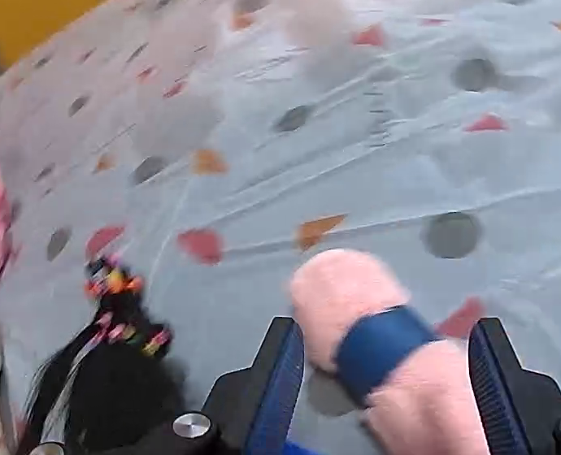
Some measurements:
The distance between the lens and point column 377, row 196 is 12 in.
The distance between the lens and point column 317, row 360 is 9 in.
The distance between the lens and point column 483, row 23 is 14 in.
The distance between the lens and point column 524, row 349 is 8 in.
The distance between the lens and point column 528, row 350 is 8 in.
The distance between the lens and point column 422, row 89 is 13 in.
